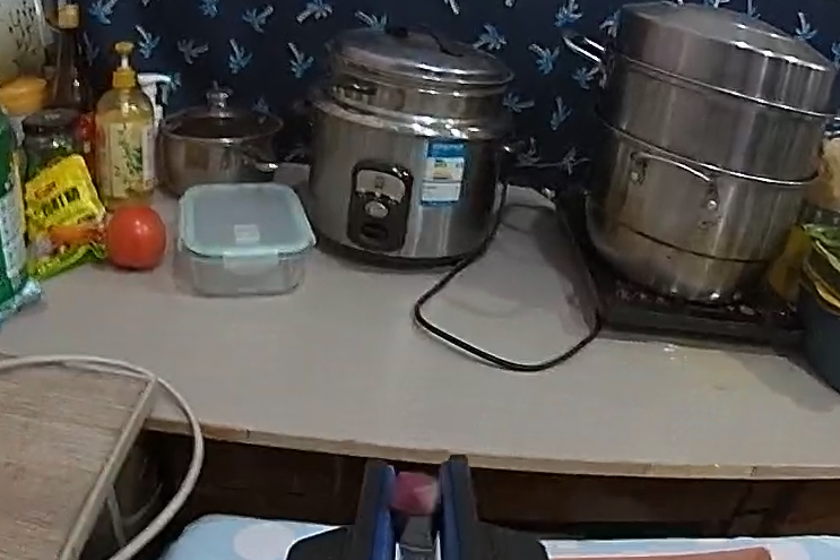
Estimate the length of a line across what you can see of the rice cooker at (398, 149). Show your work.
Real size ≈ 23.2 cm
Edge pixels: (311, 140), (503, 161)
Size in the image = √((503 − 311)² + (161 − 140)²) = 193 px
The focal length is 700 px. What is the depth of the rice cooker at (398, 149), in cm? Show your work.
Depth = focal length × real size / size in the image = 700 × 23.2 / 193 = 84.1 cm
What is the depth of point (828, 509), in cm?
79.6
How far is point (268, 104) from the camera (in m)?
1.066
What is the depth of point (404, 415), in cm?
61.6
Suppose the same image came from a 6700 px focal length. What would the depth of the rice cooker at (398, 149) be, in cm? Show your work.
Depth = focal length × real size / size in the image = 6700 × 23.2 / 193 = 805.4 cm
